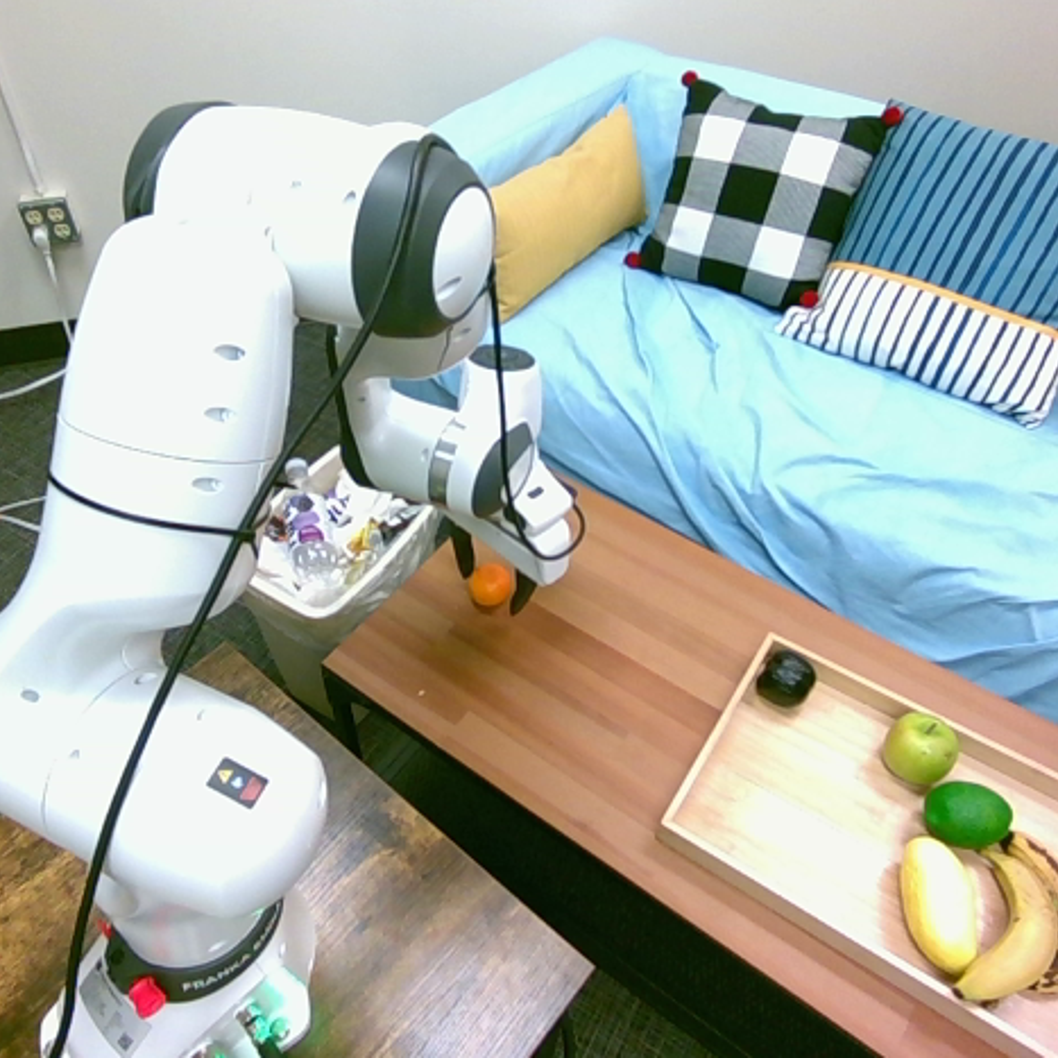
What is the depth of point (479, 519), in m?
1.043
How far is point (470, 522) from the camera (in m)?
1.060
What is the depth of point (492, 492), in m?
0.846
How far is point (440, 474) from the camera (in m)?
0.852
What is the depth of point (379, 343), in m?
0.686
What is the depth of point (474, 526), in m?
1.057
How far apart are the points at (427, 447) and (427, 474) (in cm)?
2.6
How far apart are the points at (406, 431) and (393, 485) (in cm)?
5.7
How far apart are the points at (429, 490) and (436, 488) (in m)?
0.009
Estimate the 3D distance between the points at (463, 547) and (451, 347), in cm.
48.3
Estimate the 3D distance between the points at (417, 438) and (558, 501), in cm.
19.0
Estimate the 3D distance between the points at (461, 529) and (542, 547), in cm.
16.1
